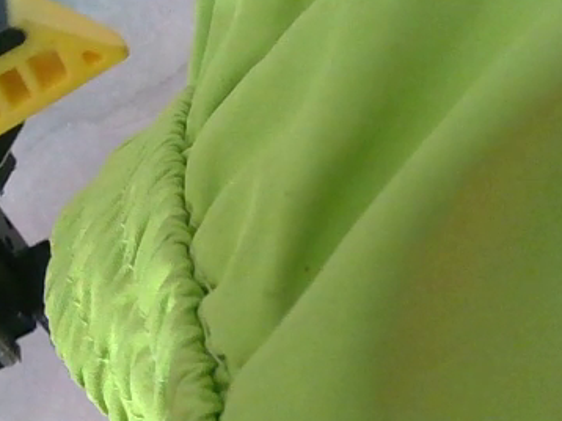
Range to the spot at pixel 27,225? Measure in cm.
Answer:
41.9 cm
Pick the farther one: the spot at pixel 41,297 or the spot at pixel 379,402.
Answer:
the spot at pixel 41,297
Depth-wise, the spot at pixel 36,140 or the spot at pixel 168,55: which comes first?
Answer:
the spot at pixel 168,55
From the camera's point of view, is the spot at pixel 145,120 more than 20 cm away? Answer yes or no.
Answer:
yes
